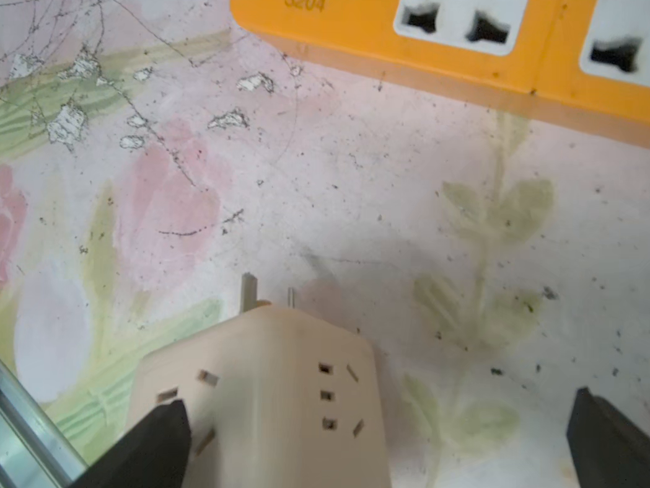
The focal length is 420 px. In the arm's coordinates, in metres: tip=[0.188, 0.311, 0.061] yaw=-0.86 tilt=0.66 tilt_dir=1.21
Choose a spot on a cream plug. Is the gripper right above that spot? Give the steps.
Cream plug: pixel (275, 423)
Where the gripper would land: (428, 363)
Gap right in the image ≈ -0.019 m
Gap up in the image ≈ 0.003 m
Image right, in the arm's axes = (cos(yaw), sin(yaw)) = (cos(-0.86), sin(-0.86)) = (0.652, -0.758)
Image up, in the arm's axes = (-sin(yaw), cos(yaw)) = (0.758, 0.652)
Move = gap right × image right + gap up × image up = -0.019 × (0.652, -0.758) + 0.003 × (0.758, 0.652) = (-0.010, 0.016) m
Target = tip + move = (0.188, 0.311) + (-0.010, 0.016) = (0.178, 0.327) m
Distance to move = √((-0.010)² + 0.016²) = 0.019 m
Lined up (within 0.02 m)? 0.019 < 0.02, so yes
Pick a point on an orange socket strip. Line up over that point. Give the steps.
Orange socket strip: pixel (559, 10)
Where the gripper would land: (428, 363)
Gap right in the image ≈ 0.042 m
Gap up in the image ≈ 0.093 m
Image right, in the arm's axes = (cos(yaw), sin(yaw)) = (cos(-0.86), sin(-0.86)) = (0.652, -0.758)
Image up, in the arm's axes = (-sin(yaw), cos(yaw)) = (0.758, 0.652)
Move = gap right × image right + gap up × image up = 0.042 × (0.652, -0.758) + 0.093 × (0.758, 0.652) = (0.098, 0.029) m
Target = tip + move = (0.188, 0.311) + (0.098, 0.029) = (0.286, 0.340) m
Distance to move = √(0.098² + 0.029²) = 0.102 m
Lined up to begin with (within 0.02 m)? 0.102 ≥ 0.02, so no
